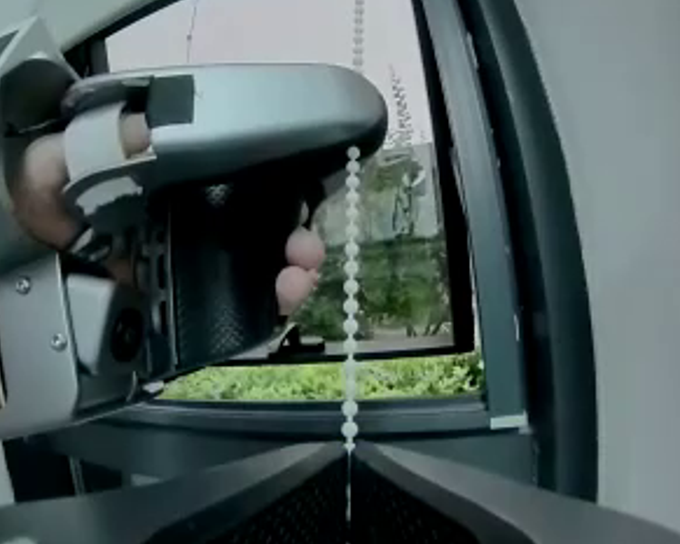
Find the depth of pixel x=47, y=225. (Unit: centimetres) about 10.4 cm
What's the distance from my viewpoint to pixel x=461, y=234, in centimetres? about 56.3 cm
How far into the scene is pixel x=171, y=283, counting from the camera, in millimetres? about 140 mm
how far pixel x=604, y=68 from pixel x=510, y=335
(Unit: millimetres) about 213 mm
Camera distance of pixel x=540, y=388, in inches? about 10.2 in
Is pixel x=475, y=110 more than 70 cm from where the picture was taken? nope
